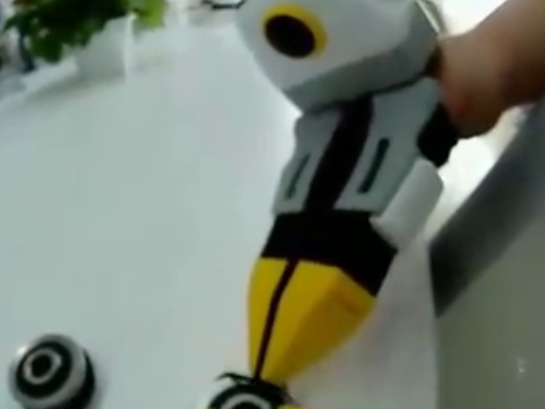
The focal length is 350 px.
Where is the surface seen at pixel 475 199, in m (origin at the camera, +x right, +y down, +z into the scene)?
(0.131, -0.007, 0.201)

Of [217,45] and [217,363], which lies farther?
[217,45]

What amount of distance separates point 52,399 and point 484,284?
24.6cm

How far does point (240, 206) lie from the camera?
256 millimetres

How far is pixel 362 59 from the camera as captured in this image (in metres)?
0.13

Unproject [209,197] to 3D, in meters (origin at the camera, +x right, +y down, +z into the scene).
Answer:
(-0.048, -0.005, 0.265)

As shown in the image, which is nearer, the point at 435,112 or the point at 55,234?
the point at 435,112

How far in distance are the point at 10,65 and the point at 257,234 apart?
269.5 cm

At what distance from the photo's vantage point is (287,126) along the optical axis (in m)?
0.38

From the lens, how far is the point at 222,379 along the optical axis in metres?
0.13

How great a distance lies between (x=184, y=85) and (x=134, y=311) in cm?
45.6

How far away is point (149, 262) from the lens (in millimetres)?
206

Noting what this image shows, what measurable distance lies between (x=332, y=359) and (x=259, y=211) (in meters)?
0.12

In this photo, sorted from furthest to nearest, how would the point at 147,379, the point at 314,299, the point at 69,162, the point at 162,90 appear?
the point at 162,90, the point at 69,162, the point at 147,379, the point at 314,299

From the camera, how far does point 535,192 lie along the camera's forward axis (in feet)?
0.54

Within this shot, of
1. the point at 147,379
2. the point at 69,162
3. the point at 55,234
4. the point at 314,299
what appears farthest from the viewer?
the point at 69,162

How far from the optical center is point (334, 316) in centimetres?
12.1

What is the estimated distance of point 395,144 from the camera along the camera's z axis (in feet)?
0.41

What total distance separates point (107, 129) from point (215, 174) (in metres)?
0.20

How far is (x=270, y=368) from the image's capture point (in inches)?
4.77

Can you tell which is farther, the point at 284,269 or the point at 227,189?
the point at 227,189

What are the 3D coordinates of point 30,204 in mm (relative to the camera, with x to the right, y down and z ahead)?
(-217, -6, 267)
